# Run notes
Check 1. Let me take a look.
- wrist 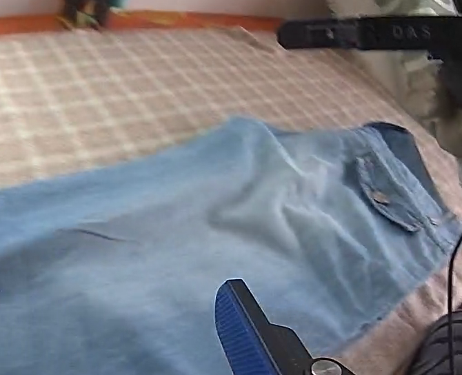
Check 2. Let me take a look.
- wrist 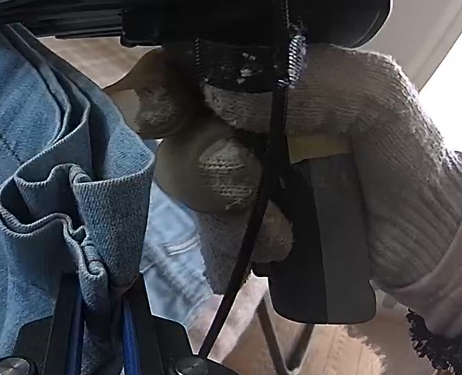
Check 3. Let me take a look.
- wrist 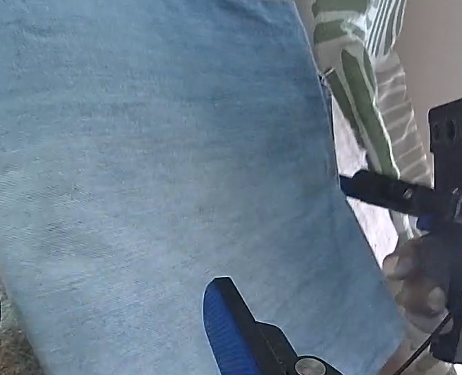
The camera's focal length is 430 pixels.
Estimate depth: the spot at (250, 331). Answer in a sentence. The estimated depth of the spot at (250, 331) from the camera is 0.088 m.
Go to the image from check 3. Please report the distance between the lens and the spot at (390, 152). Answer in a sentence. The image puts the spot at (390, 152) at a depth of 0.620 m.
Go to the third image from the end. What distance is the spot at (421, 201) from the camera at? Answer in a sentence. Judging by eye, the spot at (421, 201) is 0.485 m from the camera.
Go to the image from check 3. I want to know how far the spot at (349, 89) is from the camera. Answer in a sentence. The camera sees the spot at (349, 89) at a depth of 0.606 m.
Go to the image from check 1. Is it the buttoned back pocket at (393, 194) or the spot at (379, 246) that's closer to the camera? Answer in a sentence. Of the buttoned back pocket at (393, 194) and the spot at (379, 246), the camera is closer to the spot at (379, 246).
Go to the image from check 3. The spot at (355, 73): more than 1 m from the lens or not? no
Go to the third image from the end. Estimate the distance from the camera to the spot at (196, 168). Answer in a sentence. Seen from the camera, the spot at (196, 168) lies at a depth of 0.404 m.
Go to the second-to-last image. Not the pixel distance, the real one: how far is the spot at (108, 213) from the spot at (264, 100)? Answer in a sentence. The direct distance between the spot at (108, 213) and the spot at (264, 100) works out to 0.046 m.
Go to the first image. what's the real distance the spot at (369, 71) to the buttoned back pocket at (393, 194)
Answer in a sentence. The direct distance between the spot at (369, 71) and the buttoned back pocket at (393, 194) works out to 0.451 m.
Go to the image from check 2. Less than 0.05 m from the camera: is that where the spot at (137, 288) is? no
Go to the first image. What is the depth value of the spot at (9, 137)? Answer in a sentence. The spot at (9, 137) is at a depth of 0.357 m.
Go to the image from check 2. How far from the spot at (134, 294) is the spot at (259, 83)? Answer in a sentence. distance from the spot at (259, 83) to the spot at (134, 294) is roughly 0.060 m
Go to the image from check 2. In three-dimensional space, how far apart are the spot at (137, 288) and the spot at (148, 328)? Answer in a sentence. The spot at (137, 288) and the spot at (148, 328) are 0.017 m apart.
